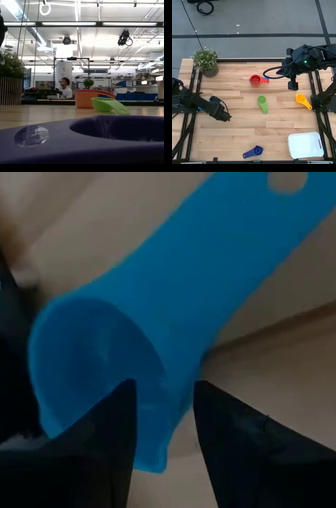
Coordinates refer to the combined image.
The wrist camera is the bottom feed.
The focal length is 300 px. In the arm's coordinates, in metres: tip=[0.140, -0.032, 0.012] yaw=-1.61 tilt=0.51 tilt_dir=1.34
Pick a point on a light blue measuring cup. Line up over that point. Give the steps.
Light blue measuring cup: pixel (149, 312)
Going straight down, the gripper lands at: (170, 396)
Offset right in the picture ~ -0.005 m
Offset up in the picture ~ 0.030 m
Picture right, in the arm's axes = (cos(yaw), sin(yaw)) = (cos(-1.61), sin(-1.61)) = (-0.039, -0.999)
Picture up, in the arm's axes = (-sin(yaw), cos(yaw)) = (0.999, -0.039)
Move = offset right * picture right + offset up * picture up = -0.005 * (-0.039, -0.999) + 0.030 * (0.999, -0.039) = (0.030, 0.004) m
New position = tip + move = (0.140, -0.032) + (0.030, 0.004) = (0.170, -0.028) m
Distance to move = sqrt(0.030**2 + 0.004**2) = 0.030 m
Lined up before moving (within 0.02 m)? 0.030 >= 0.02, so no
